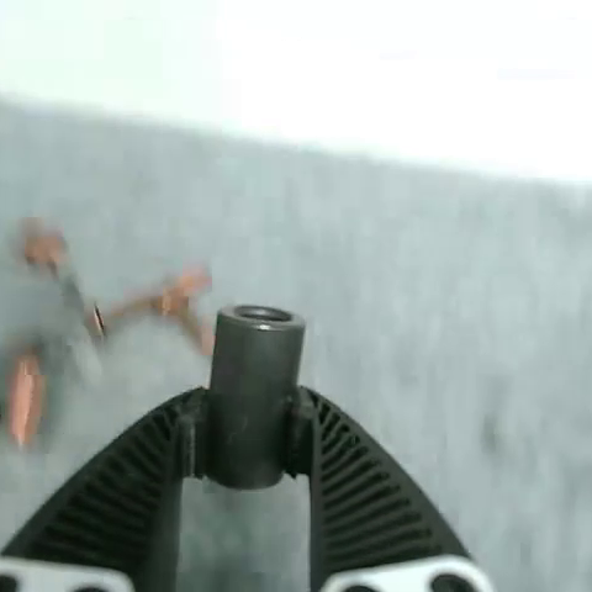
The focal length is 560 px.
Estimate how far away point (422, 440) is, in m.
0.215
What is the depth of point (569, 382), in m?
0.231
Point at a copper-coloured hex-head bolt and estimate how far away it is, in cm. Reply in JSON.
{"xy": [27, 381], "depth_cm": 25.2}
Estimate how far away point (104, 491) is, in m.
0.088
